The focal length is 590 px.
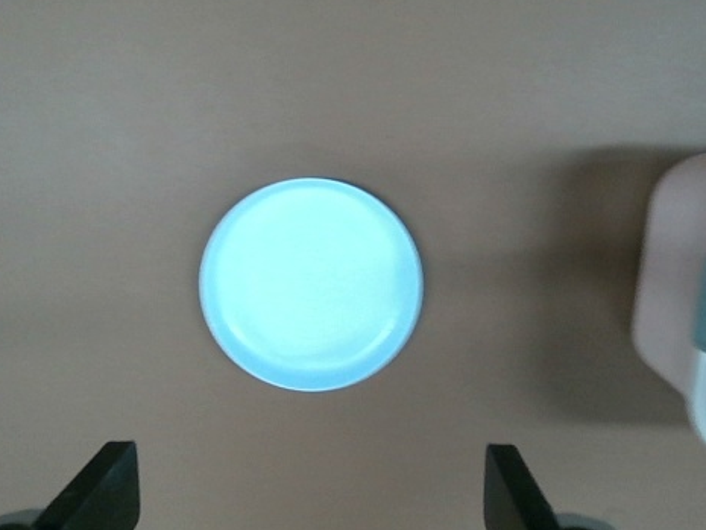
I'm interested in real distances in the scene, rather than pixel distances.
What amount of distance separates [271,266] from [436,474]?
0.254m

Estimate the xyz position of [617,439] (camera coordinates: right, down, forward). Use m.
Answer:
(0.251, 0.166, 0.561)

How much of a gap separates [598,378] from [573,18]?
31.9 cm

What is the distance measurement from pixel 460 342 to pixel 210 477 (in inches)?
10.48

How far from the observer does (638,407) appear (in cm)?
55.4

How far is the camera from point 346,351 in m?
0.526

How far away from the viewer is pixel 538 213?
1.680ft

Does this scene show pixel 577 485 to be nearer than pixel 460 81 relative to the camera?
No

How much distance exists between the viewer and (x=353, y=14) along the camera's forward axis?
472mm

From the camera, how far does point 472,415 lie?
1.804 feet

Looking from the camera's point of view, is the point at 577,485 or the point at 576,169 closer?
the point at 576,169

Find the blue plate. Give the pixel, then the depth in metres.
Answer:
(308,283), 0.512 metres

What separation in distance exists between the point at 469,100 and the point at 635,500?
0.416 m

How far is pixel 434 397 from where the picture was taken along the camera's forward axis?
0.545 meters

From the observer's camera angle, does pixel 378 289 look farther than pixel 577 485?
No

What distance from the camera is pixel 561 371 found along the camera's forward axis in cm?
54.4

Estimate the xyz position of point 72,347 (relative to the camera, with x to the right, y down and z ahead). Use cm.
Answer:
(-25.1, 7.3, 52.2)

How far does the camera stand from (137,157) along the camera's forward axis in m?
0.489
